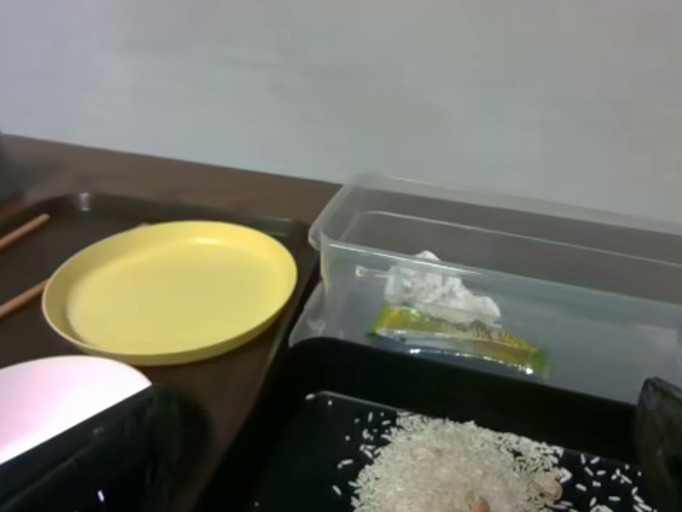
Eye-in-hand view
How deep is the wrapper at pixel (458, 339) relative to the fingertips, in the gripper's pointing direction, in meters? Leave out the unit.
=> 0.215
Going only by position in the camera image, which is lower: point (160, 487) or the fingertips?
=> point (160, 487)
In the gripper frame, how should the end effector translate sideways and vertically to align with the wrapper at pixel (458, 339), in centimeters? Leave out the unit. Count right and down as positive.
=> (4.3, 12.9)
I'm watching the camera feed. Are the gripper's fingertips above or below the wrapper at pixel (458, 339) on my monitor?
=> below
